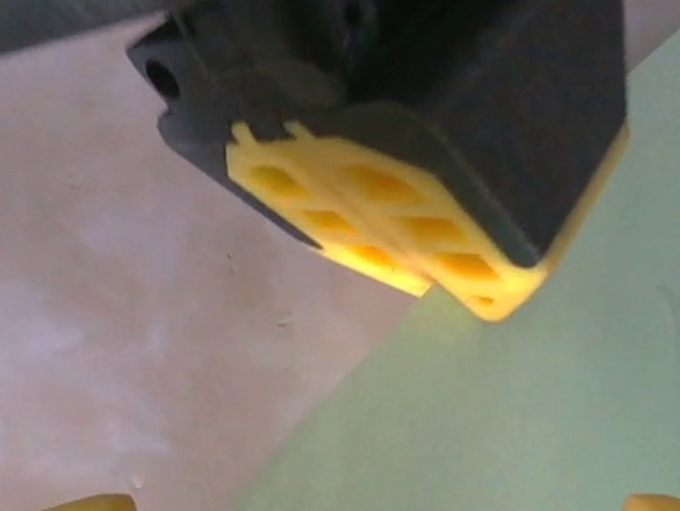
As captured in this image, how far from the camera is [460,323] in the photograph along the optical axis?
0.517 feet

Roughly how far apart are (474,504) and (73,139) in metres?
0.123

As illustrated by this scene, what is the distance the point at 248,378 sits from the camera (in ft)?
0.497

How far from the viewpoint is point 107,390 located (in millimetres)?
149

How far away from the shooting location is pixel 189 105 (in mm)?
101

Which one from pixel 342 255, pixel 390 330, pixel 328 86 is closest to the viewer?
pixel 328 86

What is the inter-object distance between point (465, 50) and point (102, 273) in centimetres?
10.7

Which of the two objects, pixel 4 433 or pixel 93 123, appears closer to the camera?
pixel 4 433

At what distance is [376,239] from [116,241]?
0.240 feet

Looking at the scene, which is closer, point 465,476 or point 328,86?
point 328,86

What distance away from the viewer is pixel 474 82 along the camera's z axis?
7.9 centimetres

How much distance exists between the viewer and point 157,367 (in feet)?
0.496

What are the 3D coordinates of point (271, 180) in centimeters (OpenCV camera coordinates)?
(-1.1, -1.2, 11.1)

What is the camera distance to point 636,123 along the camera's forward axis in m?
0.179

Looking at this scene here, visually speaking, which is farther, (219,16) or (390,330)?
(390,330)

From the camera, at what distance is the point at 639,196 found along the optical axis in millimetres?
172

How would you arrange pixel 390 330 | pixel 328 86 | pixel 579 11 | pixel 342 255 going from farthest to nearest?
pixel 390 330
pixel 342 255
pixel 579 11
pixel 328 86

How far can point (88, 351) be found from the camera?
0.497ft

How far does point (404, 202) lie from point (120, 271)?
8.6cm

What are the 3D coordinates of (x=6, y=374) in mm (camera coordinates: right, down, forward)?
(-70, 25, 149)

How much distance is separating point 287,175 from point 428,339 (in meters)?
0.063

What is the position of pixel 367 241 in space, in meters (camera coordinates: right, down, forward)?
(0.005, -0.002, 0.117)

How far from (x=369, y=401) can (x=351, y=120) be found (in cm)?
8.5
